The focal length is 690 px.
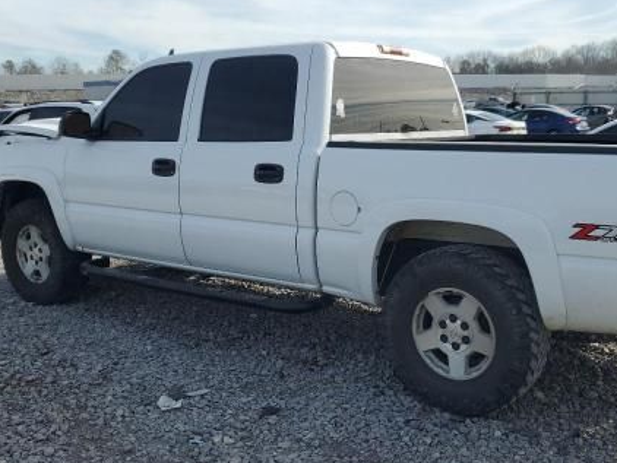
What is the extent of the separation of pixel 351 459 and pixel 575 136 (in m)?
3.26

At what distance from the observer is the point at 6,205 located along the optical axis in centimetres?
647

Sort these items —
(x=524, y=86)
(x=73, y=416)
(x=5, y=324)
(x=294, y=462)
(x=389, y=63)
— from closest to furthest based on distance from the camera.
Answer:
1. (x=294, y=462)
2. (x=73, y=416)
3. (x=389, y=63)
4. (x=5, y=324)
5. (x=524, y=86)

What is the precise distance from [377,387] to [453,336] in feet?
2.40

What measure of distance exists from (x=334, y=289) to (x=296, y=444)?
101 centimetres

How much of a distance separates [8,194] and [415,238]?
13.3 feet

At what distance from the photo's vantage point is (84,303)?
6251 millimetres

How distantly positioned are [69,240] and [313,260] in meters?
2.54

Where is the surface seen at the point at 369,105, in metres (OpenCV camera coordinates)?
(0.40, -0.83, 4.58)

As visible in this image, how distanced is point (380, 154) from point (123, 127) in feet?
7.77

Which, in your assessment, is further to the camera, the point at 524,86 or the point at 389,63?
the point at 524,86

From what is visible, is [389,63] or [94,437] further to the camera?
[389,63]

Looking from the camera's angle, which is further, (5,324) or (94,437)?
(5,324)

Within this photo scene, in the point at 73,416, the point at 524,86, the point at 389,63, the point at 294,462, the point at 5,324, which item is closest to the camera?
the point at 294,462

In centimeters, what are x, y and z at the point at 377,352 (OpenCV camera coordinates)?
(49, 85, 482)

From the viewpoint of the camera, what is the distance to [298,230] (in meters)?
4.25

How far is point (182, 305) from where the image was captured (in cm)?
614

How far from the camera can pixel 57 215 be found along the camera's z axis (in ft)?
19.1

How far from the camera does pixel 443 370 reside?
3.82 m

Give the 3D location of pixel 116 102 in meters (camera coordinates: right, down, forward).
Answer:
(-1.45, -0.98, 5.45)

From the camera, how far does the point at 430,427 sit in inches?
146

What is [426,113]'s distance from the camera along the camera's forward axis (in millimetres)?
5130

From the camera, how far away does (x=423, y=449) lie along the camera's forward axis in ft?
11.5
